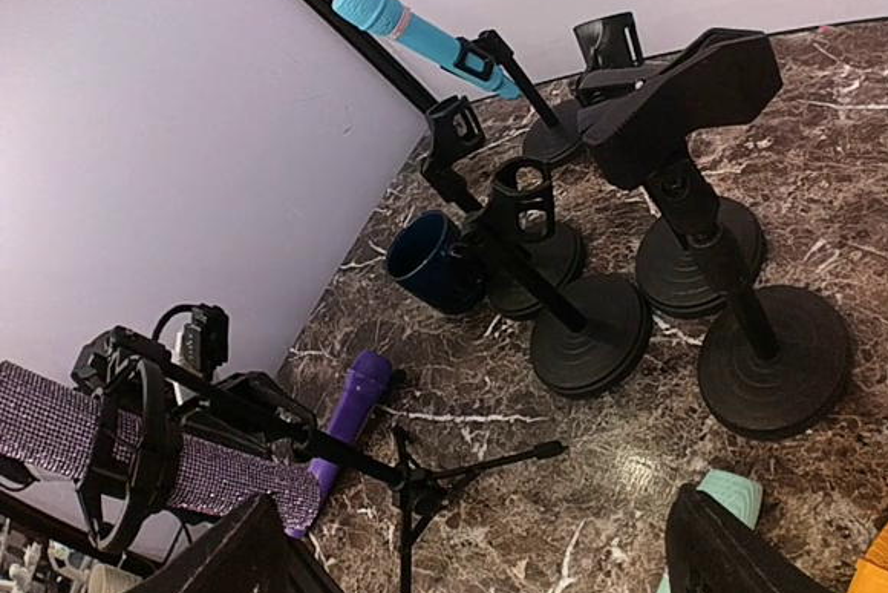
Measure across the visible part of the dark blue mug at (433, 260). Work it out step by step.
Real span: about 11.6 cm
Edge pixels: (402, 229), (475, 302)
Apparent span = sqrt((475 - 402)^2 + (302 - 229)^2) = 103 px
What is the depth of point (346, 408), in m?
0.548
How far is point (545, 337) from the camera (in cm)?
44.7
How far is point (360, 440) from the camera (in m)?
0.556
